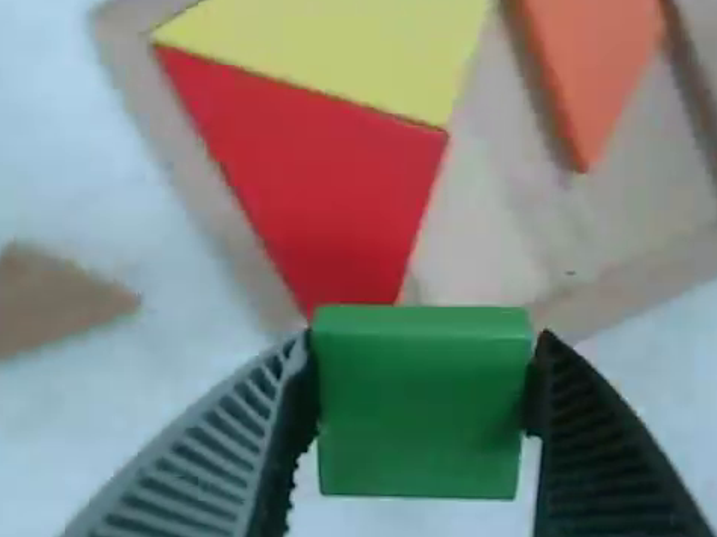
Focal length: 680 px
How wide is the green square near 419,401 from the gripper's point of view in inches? 1.4
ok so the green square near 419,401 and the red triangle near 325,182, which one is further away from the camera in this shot red triangle
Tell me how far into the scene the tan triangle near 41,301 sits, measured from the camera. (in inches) 6.6
